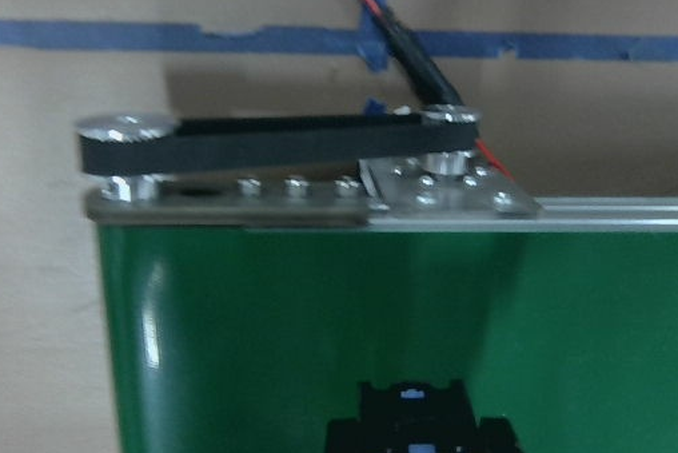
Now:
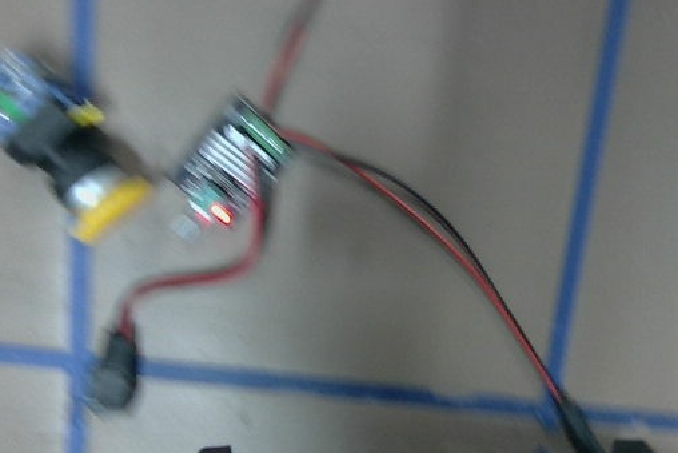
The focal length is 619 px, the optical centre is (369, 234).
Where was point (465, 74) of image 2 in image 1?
out of view
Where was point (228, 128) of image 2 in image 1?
out of view
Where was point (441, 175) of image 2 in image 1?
out of view
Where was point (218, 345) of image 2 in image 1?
out of view
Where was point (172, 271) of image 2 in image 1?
out of view
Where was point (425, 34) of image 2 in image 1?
out of view
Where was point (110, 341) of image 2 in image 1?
out of view
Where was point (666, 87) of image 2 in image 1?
out of view
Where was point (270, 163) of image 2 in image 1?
out of view
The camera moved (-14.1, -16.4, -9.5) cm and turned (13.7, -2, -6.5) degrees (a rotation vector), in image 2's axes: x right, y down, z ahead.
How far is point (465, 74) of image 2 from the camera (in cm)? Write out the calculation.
In image 1: out of view, so can't triangulate
Depth by eye ≈ 28.8 cm
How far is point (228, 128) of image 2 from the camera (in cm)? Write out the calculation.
In image 1: out of view, so can't triangulate
Depth by eye ≈ 28.6 cm
